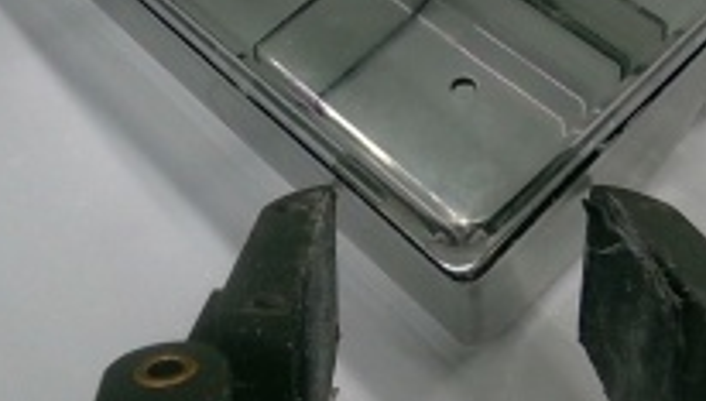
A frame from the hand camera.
**Question:** How far is the point at (59, 138) beyond the point at (70, 351) as seen from the camera (centimetres)? Leave out the unit.
**Answer:** 2.3

**Question:** I want the one farther from the camera, the point at (306, 22) or the point at (399, 306).
**Answer:** point at (306, 22)

**Question:** In this image, is the point at (460, 368) over 8 cm away from the camera? Write 1 for yes and 0 for no.
**Answer:** 1

**Question:** Not the pixel distance, the real one: how far is the point at (1, 269) from the point at (70, 351) (centimetres)? Leave out the unit.
**Answer:** 2.5

